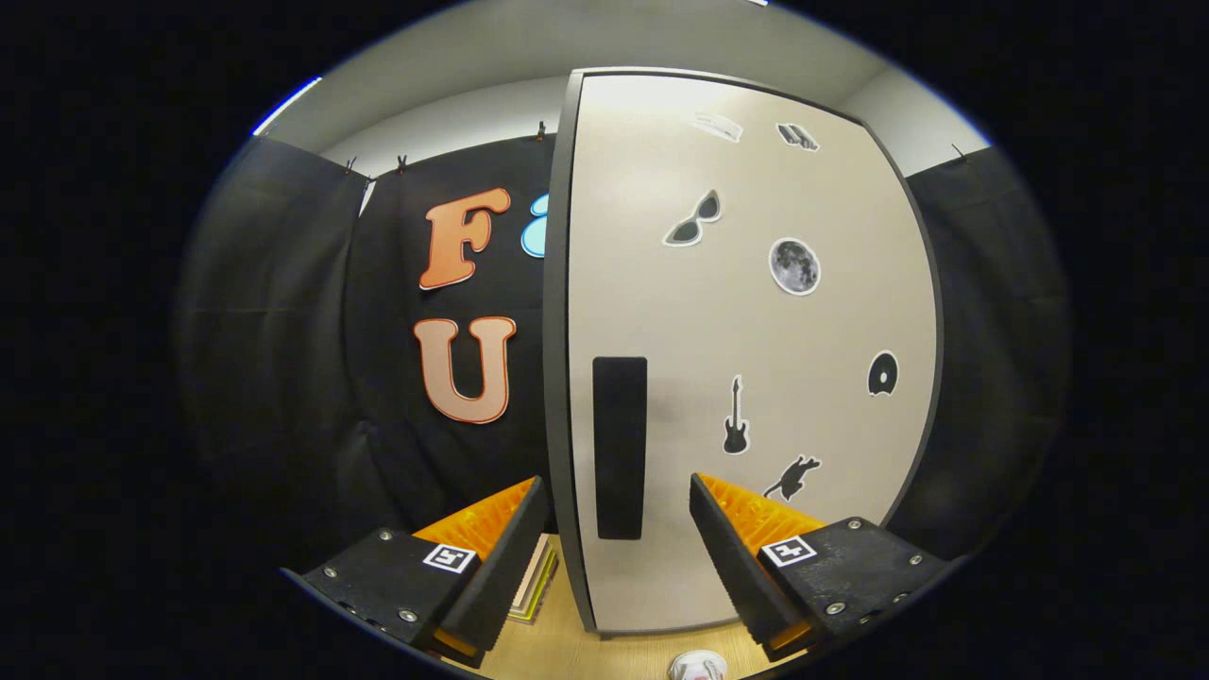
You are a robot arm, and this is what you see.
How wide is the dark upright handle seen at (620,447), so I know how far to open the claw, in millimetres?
About 30 millimetres, judging by the image.
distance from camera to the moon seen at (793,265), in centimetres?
About 18.2 centimetres.
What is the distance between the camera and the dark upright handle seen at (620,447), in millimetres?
It's about 174 millimetres away.
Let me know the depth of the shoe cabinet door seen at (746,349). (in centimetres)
Close to 18.5 centimetres.
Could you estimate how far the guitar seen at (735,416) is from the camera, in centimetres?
Roughly 18.8 centimetres from the viewpoint.
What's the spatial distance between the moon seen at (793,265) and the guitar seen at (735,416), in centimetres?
The distance is about 12.6 centimetres.
